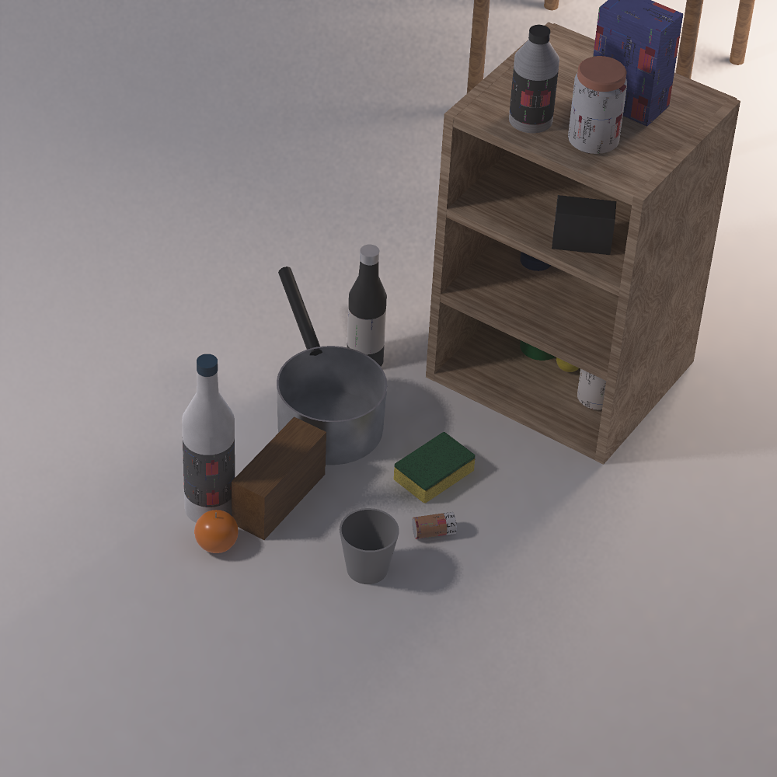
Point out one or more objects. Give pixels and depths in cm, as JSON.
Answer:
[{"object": "pot", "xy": [331, 389], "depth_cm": 363.9}]

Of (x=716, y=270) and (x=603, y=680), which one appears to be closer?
(x=603, y=680)

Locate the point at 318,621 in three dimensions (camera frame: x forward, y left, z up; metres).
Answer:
(3.298, 0.101, -0.335)

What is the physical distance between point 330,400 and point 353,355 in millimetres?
90

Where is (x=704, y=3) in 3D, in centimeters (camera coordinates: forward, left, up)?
(447.8, -61.7, 75.2)

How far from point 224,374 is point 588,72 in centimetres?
83.0

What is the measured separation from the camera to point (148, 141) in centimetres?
409.0

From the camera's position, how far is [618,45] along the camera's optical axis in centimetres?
326.0

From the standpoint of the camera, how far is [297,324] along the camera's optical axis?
3.61m

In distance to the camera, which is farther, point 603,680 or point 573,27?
point 573,27

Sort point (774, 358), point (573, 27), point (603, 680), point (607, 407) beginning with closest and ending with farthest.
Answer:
1. point (603, 680)
2. point (607, 407)
3. point (774, 358)
4. point (573, 27)

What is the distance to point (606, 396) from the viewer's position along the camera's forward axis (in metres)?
3.46

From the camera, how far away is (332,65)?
428.0cm

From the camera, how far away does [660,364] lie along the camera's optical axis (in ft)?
11.75

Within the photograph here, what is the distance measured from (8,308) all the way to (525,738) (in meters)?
1.18

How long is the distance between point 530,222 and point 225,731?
0.88 m

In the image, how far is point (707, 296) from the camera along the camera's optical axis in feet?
12.62

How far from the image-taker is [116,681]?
320.3cm
